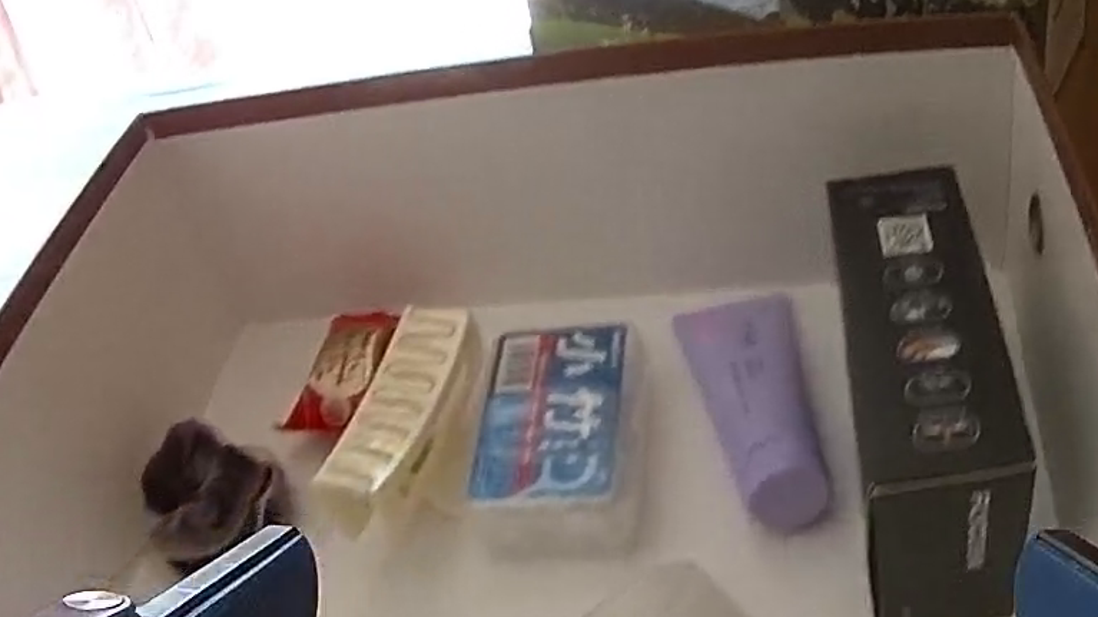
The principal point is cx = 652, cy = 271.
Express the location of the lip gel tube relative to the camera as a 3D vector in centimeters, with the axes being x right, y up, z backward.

(2.7, -3.0, -37.9)

